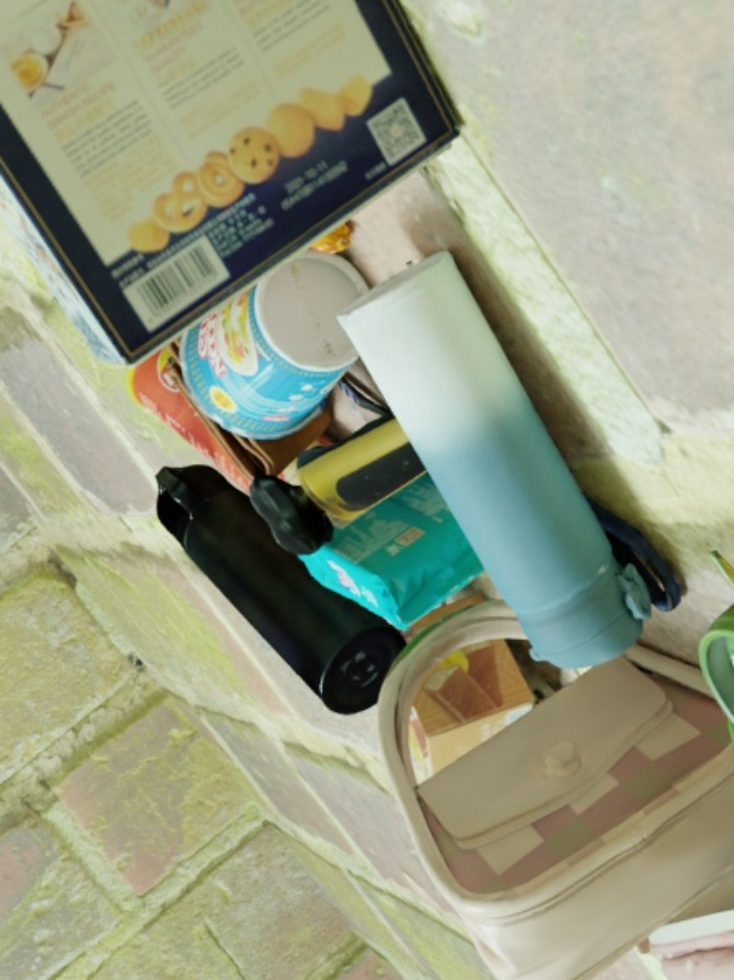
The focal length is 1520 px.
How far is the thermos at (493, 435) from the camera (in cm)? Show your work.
Edge pixels: (390, 277), (611, 661)
Actual size across the view: about 22.2 cm
Size in the image = sqrt((611 - 390)^2 + (661 - 277)^2) = 443 px
Depth = focal length * actual size / size in the image = 1520 * 22.2 / 443 = 76.2 cm
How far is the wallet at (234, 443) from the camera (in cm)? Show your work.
Edge pixels: (157, 380), (331, 428)
Actual size across the view: about 11.7 cm
Size in the image = sqrt((331 - 157)^2 + (428 - 380)^2) = 180 px
Depth = focal length * actual size / size in the image = 1520 * 11.7 / 180 = 98.8 cm
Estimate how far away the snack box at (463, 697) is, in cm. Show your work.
Edge pixels: (417, 623), (482, 743)
Actual size across the view: about 9.4 cm
Size in the image = sqrt((482 - 417)^2 + (743 - 623)^2) = 136 px
Depth = focal length * actual size / size in the image = 1520 * 9.4 / 136 = 105.1 cm
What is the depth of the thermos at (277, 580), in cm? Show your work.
Edge pixels: (161, 469), (380, 688)
Actual size across the view: about 21.4 cm
Size in the image = sqrt((380 - 161)^2 + (688 - 469)^2) = 310 px
Depth = focal length * actual size / size in the image = 1520 * 21.4 / 310 = 104.9 cm
